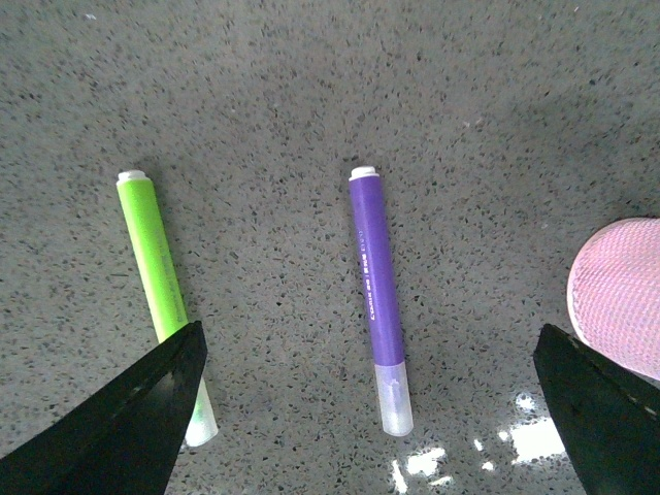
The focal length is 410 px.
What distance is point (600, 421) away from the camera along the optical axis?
0.08m

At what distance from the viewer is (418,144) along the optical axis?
21.1cm

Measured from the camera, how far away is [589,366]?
3.22 inches

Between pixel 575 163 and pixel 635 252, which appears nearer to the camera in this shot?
pixel 635 252

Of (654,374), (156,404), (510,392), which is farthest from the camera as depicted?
(510,392)

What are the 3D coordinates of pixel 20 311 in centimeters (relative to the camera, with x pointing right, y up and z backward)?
(-14.7, -2.8, -19.4)

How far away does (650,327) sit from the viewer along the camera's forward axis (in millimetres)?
173

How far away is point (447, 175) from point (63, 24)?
0.663 feet

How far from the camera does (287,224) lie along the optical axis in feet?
0.67

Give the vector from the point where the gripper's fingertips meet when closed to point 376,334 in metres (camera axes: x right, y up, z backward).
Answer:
(0.015, -0.019, -0.102)

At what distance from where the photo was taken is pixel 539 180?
0.21 m

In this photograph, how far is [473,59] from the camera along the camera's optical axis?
213mm

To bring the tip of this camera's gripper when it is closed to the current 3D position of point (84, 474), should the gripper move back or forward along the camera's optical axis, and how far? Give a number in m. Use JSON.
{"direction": "back", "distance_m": 0.043}

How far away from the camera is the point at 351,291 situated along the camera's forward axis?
0.21 m

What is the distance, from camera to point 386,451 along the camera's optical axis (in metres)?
0.21

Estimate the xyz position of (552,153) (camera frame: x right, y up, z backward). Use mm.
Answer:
(117, 53, -215)

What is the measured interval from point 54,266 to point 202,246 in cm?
7.1

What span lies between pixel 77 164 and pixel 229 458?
0.16 meters

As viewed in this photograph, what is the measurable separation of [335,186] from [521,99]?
0.11 metres

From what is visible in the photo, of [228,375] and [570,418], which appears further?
[228,375]

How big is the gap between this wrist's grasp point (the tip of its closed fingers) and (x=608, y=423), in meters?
0.05

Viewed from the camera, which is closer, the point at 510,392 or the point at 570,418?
the point at 570,418

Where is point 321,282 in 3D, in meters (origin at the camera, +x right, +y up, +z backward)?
(-0.004, -0.014, -0.207)

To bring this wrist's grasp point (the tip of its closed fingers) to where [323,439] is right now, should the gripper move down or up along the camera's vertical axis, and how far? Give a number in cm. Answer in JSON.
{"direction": "down", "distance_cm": 7.3}

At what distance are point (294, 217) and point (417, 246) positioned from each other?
0.06 metres

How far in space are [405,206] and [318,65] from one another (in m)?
0.08

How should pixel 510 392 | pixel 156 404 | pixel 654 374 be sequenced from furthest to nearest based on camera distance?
pixel 510 392
pixel 654 374
pixel 156 404
